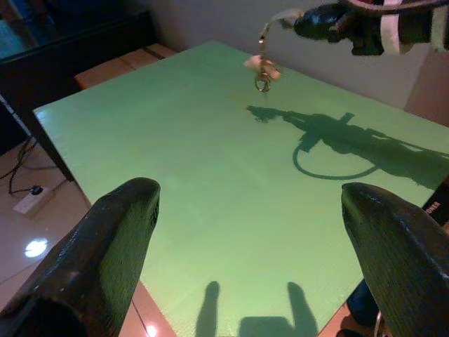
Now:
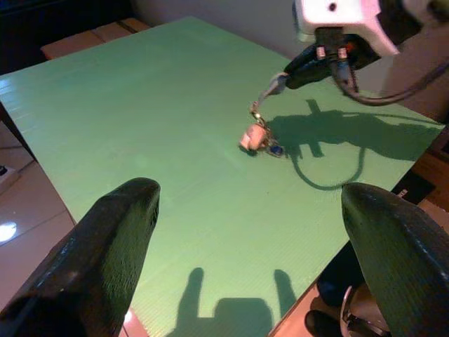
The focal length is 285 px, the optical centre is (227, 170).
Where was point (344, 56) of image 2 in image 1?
moved
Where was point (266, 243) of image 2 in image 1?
[294, 262]
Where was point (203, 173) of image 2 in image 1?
[229, 193]
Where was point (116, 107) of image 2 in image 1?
[146, 130]
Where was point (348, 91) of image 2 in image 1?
moved
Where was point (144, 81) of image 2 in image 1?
[171, 105]
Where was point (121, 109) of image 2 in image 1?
[150, 132]
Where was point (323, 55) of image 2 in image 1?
moved
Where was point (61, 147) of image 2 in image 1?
[97, 170]
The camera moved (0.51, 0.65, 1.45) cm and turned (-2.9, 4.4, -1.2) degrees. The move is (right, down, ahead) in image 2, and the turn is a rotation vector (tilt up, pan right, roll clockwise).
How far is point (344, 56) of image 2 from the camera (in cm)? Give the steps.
In image 1: it moved, so can't triangulate
Depth by eye ~ 21.9 cm
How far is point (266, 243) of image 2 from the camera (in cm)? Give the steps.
In image 1: (294, 262)
Lens distortion: small
Without the rotation = (294, 262) rotated by (2.9, -4.4, 1.2) degrees = (269, 246)
Parallax in x = 269 - 266 = 3 px, too small to triangulate
Depth by eye ~ 29.5 cm
